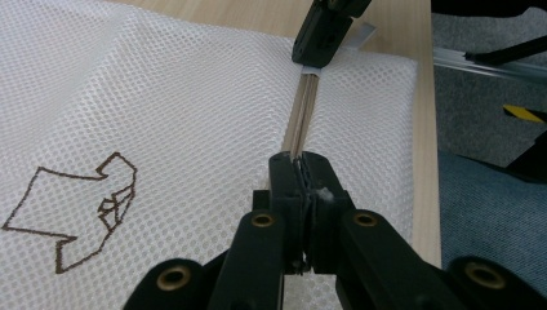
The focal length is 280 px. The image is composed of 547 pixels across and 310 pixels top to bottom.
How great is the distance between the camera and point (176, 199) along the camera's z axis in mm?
149

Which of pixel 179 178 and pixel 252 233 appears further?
pixel 179 178

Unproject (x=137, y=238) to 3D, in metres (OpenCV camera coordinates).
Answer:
(-0.067, 0.042, 0.138)

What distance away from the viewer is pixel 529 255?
18.2cm

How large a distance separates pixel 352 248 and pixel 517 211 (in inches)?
8.06

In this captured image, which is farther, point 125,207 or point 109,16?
point 109,16

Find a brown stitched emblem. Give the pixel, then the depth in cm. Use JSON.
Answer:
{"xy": [84, 213], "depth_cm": 14.2}

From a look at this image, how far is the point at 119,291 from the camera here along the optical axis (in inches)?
4.99

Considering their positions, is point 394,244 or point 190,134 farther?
point 190,134

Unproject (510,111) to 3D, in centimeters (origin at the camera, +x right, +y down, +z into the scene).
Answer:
(89.3, -16.0, 103.8)

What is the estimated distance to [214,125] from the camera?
17.1cm

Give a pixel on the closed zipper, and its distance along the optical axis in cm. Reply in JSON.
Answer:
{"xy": [303, 110], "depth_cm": 17.6}

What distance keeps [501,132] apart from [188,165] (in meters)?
1.211

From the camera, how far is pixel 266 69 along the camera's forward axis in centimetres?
19.2

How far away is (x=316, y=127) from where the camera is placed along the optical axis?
17.0 cm

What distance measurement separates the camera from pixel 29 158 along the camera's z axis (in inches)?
6.08

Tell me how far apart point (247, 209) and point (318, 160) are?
0.065 metres

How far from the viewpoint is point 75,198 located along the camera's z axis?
14.5 centimetres

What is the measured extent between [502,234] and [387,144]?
0.363 ft
